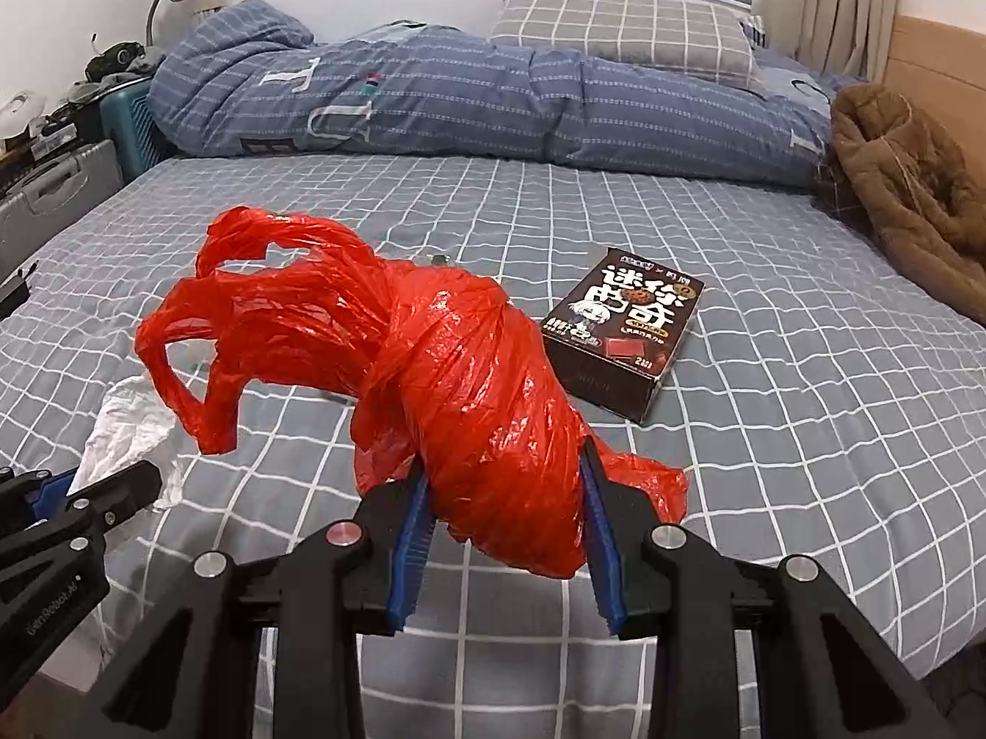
(1) To get to the dark box at (x=622, y=332) in this view, which way must the red plastic bag at (x=457, y=390) slide, left or right?
Solution: right
(2) Would the dark box at (x=622, y=332) turn out narrow enough for fingers spreading to 4 centimeters? Answer yes or no.
Solution: no
(3) would the dark box at (x=622, y=332) travel farther from the camera or closer to it on its way to the red plastic bag at (x=457, y=390)?
Solution: closer
